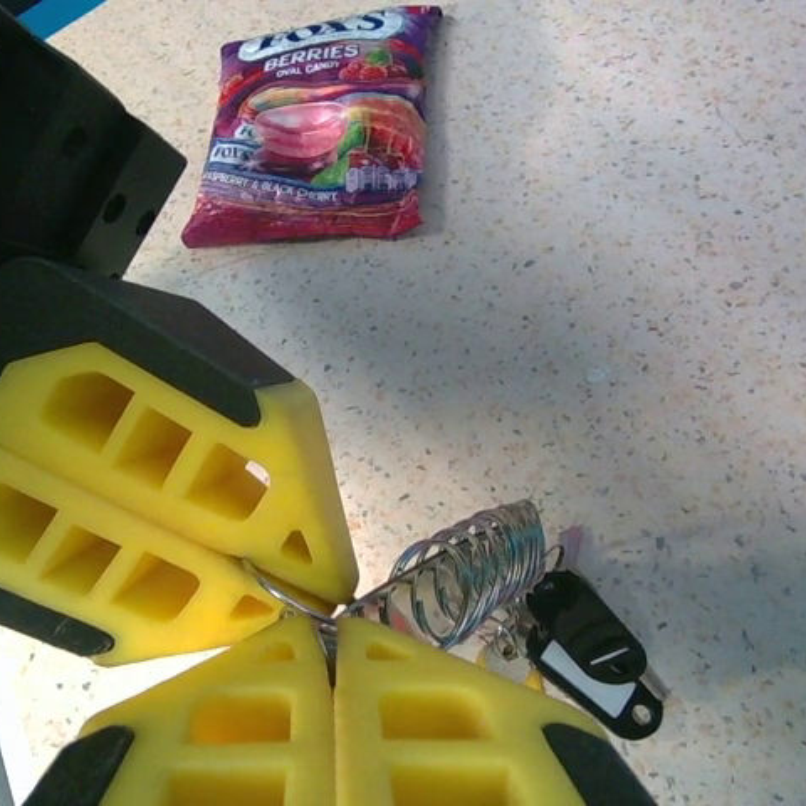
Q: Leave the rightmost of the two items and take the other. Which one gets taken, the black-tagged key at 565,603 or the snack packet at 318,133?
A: The snack packet
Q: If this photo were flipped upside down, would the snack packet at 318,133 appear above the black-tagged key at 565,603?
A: No
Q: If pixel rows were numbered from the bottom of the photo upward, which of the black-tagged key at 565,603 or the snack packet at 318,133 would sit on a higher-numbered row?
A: The snack packet
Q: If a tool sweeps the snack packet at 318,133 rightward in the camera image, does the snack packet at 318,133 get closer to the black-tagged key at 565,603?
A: Yes
